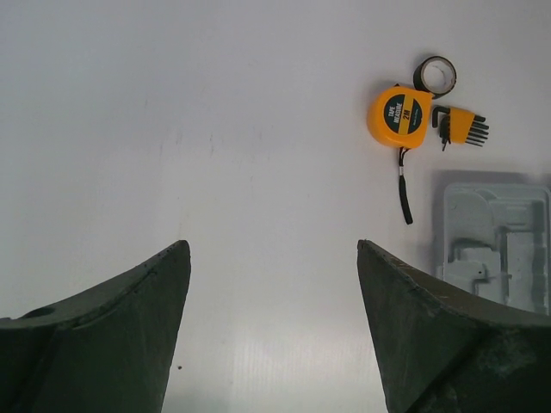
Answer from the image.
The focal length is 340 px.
the surface at (352, 33) to the surface at (373, 91) straight line = 6.6 cm
the surface at (349, 298) distance from viewpoint = 34.0 cm
range to the surface at (78, 345) = 6.6 cm
